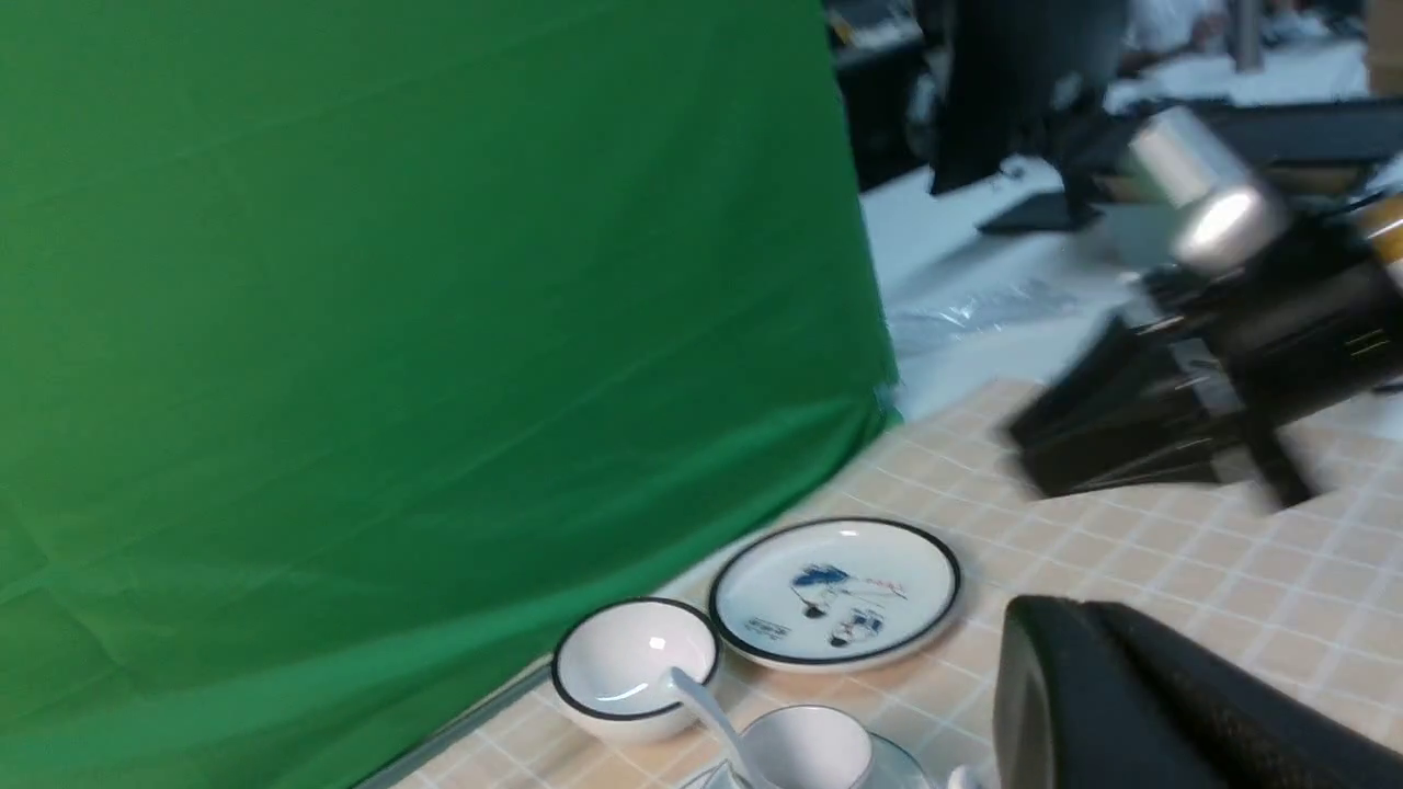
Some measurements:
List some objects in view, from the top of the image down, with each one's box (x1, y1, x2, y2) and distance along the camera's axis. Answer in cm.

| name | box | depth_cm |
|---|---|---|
| clear plastic bag | [887, 278, 1081, 353] | 128.8 |
| white plate | [709, 517, 961, 673] | 75.0 |
| white bowl | [551, 597, 721, 743] | 66.6 |

